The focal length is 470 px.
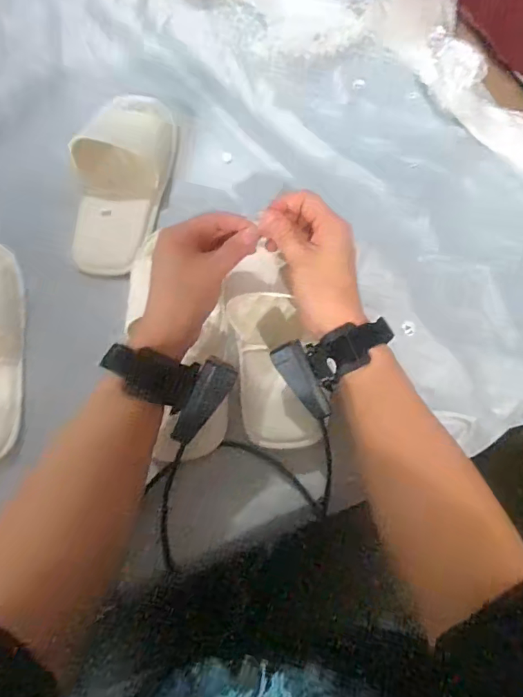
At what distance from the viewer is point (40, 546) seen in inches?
14.02

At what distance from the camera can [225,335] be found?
0.47m

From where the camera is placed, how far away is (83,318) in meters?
0.52

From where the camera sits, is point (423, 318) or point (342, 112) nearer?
point (423, 318)

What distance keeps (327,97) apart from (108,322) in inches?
14.91

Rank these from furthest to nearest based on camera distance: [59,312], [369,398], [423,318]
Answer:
[59,312] → [423,318] → [369,398]

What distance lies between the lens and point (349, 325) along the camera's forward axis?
368 millimetres

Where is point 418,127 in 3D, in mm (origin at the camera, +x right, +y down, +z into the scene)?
(192, -271, 537)

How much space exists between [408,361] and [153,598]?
0.954 ft

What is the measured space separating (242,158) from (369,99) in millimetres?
180

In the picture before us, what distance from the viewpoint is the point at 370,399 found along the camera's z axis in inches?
14.50

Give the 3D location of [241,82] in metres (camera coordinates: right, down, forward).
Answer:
(-0.025, -0.337, 0.567)

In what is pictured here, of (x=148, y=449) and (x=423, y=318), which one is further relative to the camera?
(x=423, y=318)

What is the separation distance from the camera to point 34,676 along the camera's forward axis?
1.166 ft

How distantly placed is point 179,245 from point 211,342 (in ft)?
0.39

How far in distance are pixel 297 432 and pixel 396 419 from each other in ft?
0.33

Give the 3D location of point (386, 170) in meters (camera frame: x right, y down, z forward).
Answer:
(0.147, -0.210, 0.525)

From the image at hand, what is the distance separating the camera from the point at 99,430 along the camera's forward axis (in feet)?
1.20

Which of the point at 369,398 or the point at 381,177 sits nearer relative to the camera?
the point at 369,398

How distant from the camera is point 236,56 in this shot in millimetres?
577

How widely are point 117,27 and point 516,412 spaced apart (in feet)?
2.20

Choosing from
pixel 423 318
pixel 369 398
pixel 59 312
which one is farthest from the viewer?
pixel 59 312

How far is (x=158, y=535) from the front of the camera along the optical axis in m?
0.41
